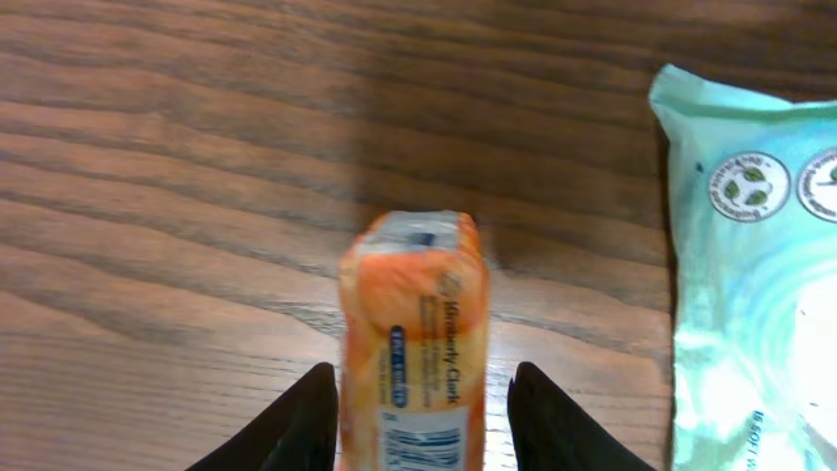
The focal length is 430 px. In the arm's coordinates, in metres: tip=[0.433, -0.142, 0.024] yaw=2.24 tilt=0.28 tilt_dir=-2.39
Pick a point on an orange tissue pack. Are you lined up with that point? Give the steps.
Orange tissue pack: at (416, 342)
Where the gripper would land: (417, 386)
Offset right in the picture ≈ 0.000 m
Offset up in the picture ≈ 0.019 m
Picture right, in the arm's axes = (cos(yaw), sin(yaw)) = (cos(2.24), sin(2.24)) = (-0.620, 0.784)
Picture up, in the arm's axes = (-sin(yaw), cos(yaw)) = (-0.784, -0.620)
Move = offset right * picture right + offset up * picture up = 0.000 * (-0.620, 0.784) + 0.019 * (-0.784, -0.620) = (-0.015, -0.012) m
New position = tip + move = (0.433, -0.142) + (-0.015, -0.012) = (0.418, -0.154) m
Length of the move = sqrt((-0.015)^2 + (-0.012)^2) = 0.019 m
Lined up (within 0.02 m)? 0.019 < 0.02, so yes
